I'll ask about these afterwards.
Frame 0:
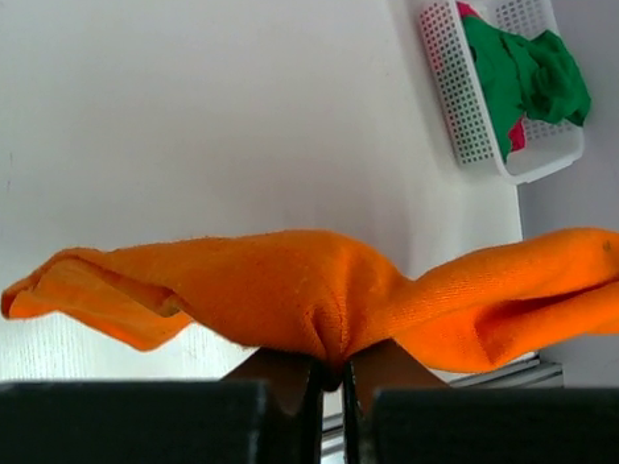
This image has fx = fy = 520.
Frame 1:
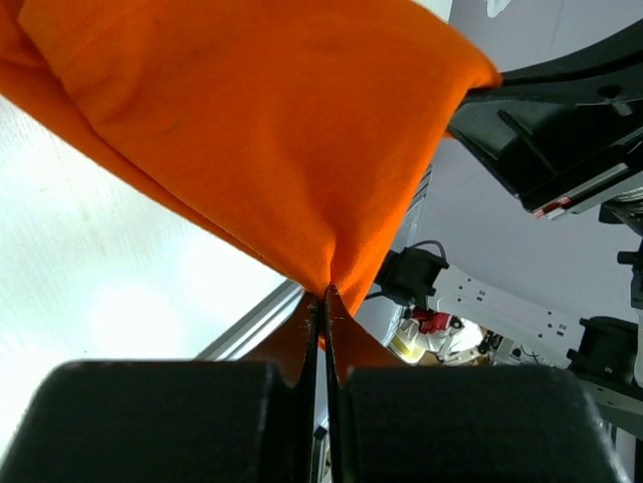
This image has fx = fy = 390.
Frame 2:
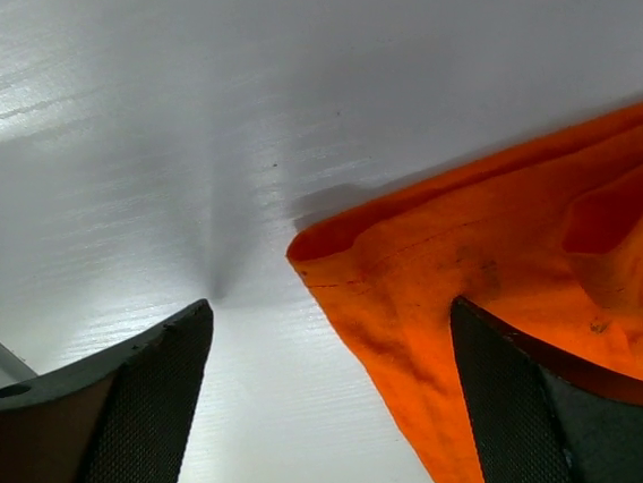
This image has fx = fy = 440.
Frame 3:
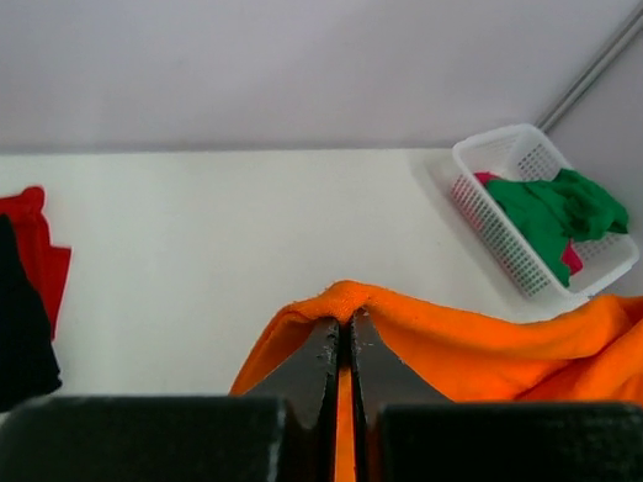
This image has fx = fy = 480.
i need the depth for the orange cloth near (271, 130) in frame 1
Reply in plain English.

The orange cloth near (271, 130) in frame 1 sits about 16.0 cm away.

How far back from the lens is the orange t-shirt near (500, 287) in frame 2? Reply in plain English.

Roughly 13.9 cm from the viewpoint.

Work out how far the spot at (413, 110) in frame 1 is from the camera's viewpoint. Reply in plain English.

Maybe 17.0 cm.

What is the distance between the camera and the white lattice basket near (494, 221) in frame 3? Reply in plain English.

I'd say 83.4 cm.

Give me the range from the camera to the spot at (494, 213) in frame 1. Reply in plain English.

It's 82.0 cm away.

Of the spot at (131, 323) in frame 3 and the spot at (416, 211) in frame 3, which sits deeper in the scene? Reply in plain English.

The spot at (416, 211) in frame 3, by depth.

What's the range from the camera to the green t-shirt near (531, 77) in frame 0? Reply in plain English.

Looks like 85.8 cm.

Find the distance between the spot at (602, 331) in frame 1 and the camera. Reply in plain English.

46.2 cm from the camera.

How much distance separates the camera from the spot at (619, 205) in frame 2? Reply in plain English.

About 11.0 cm.

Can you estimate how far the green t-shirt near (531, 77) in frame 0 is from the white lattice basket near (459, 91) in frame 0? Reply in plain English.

roughly 18.5 cm

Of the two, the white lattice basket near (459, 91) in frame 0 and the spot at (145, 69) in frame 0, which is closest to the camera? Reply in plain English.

The spot at (145, 69) in frame 0 sits closer.

